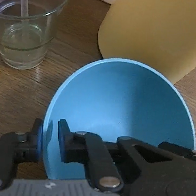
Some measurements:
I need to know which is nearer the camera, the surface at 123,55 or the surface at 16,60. the surface at 16,60
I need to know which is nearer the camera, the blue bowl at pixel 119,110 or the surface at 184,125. the surface at 184,125
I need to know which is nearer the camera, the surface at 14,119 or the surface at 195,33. the surface at 195,33
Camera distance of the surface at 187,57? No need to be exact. 20 centimetres
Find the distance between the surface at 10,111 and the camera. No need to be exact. 21 centimetres
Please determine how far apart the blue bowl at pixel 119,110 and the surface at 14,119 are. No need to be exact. 12 centimetres
